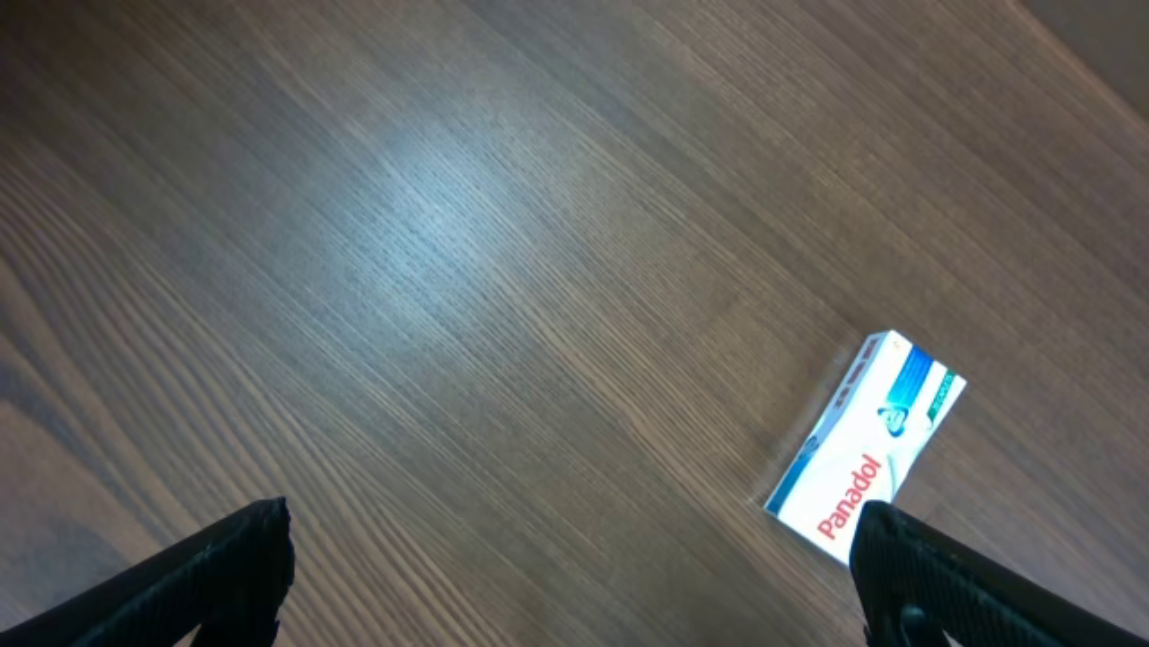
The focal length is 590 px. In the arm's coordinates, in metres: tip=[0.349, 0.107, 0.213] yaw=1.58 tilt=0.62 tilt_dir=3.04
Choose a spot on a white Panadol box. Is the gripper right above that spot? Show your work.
White Panadol box: at (894, 394)
Where the gripper would land: (539, 450)
Error right in the image ≈ 0.188 m
Error up in the image ≈ 0.030 m
Image right, in the arm's axes = (cos(yaw), sin(yaw)) = (cos(1.58), sin(1.58)) = (-0.009, 1.000)
Image up, in the arm's axes = (-sin(yaw), cos(yaw)) = (-1.000, -0.009)
Move = error right × image right + error up × image up = 0.188 × (-0.009, 1.000) + 0.030 × (-1.000, -0.009) = (-0.032, 0.188) m
Target = tip + move = (0.349, 0.107) + (-0.032, 0.188) = (0.317, 0.295) m
Distance to move = √((-0.032)² + 0.188²) = 0.191 m
Lined up (within 0.02 m)? 0.191 ≥ 0.02, so no
